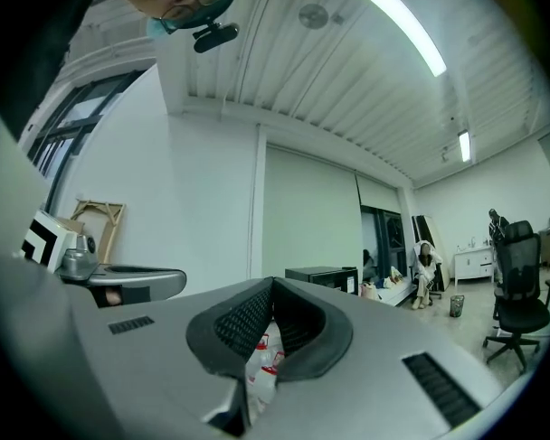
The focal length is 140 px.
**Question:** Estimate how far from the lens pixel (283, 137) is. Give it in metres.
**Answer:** 1.66 m

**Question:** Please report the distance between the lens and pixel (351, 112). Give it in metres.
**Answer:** 1.43 m

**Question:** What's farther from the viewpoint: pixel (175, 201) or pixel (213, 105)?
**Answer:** pixel (213, 105)

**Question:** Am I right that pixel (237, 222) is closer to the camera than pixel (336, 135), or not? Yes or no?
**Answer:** yes

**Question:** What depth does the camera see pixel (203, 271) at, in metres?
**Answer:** 1.07 m

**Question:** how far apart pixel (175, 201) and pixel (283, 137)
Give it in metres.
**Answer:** 1.50 m

